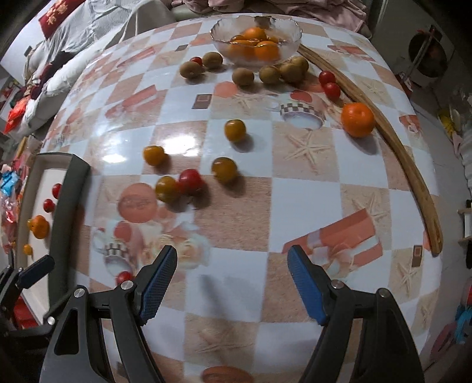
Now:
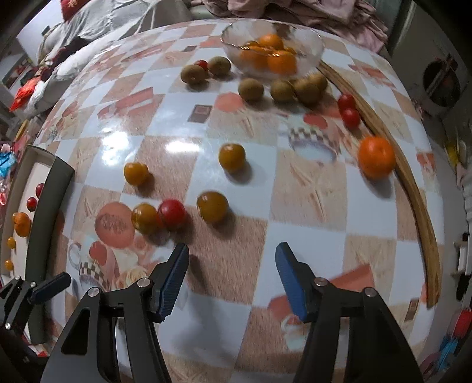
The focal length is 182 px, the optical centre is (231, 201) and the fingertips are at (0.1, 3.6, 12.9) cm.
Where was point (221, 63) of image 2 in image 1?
[214, 57]
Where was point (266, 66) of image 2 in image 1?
[253, 56]
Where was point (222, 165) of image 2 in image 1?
[228, 138]
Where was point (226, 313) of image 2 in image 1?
[246, 262]
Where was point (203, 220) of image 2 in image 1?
[217, 182]
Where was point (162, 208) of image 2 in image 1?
[182, 177]
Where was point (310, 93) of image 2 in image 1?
[293, 74]
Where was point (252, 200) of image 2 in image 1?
[256, 163]
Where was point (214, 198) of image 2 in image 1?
[225, 162]
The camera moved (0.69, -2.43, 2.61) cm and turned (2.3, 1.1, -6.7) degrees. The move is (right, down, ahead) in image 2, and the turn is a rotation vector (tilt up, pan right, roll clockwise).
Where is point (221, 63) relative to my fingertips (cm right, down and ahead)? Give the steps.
Match in image 1: (214, 57)
Lens distortion: too large to triangulate
Depth by eye ≈ 16.4 cm
Right of the camera ≈ -1.1 cm
Down from the camera ≈ -15.8 cm
Offset = (right, down, depth) − fingertips = (-1.1, -15.8, 16.4) − (0.1, 3.6, 12.9) = (-1.2, -19.4, 3.5) cm
Between the fingers? no
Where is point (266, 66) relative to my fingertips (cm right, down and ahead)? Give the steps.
Match in image 1: (253, 56)
Lens distortion: too large to triangulate
Depth by eye ≈ 15.5 cm
Right of the camera ≈ 3.8 cm
Down from the camera ≈ -14.7 cm
Offset = (right, down, depth) − fingertips = (3.8, -14.7, 15.5) − (0.1, 3.6, 12.9) = (3.7, -18.3, 2.6) cm
Between the fingers? no
